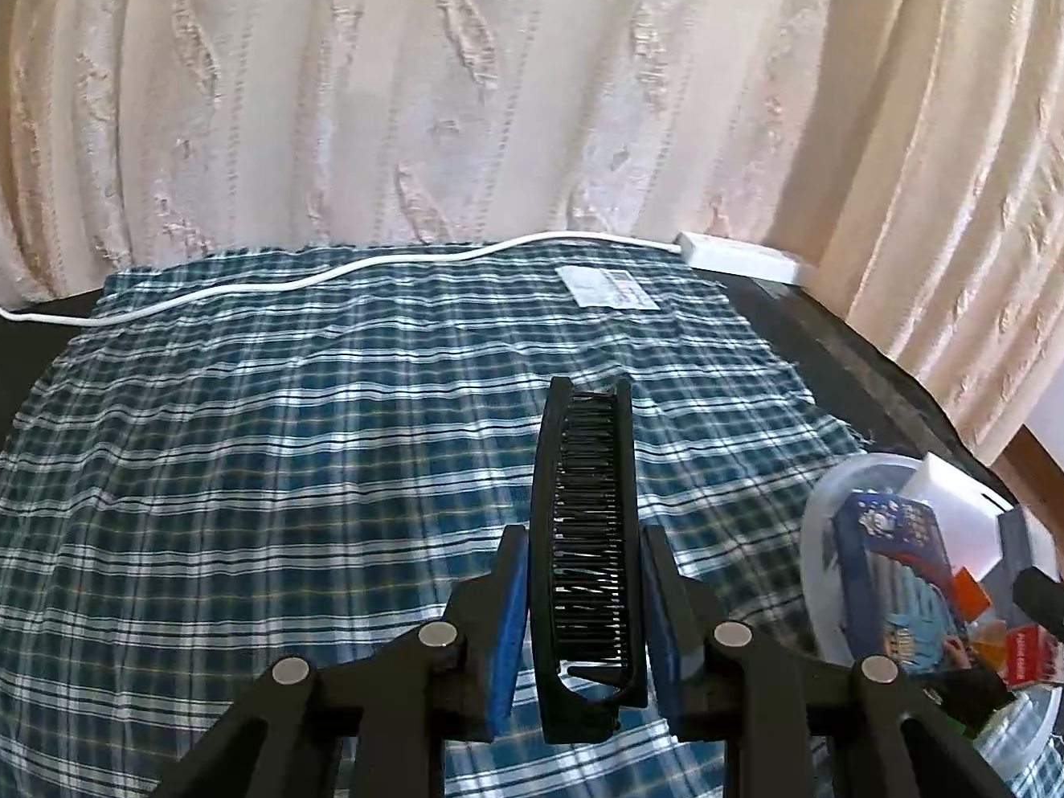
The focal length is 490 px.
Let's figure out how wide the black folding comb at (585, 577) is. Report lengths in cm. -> About 2.5 centimetres across.
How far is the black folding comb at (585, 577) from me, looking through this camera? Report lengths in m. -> 0.105 metres or so.
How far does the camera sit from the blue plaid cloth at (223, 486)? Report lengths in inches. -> Close to 8.3 inches.
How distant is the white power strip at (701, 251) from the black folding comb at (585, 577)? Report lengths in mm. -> My estimate is 498 millimetres.
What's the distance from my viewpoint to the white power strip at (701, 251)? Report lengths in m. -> Somewhere near 0.530 metres.
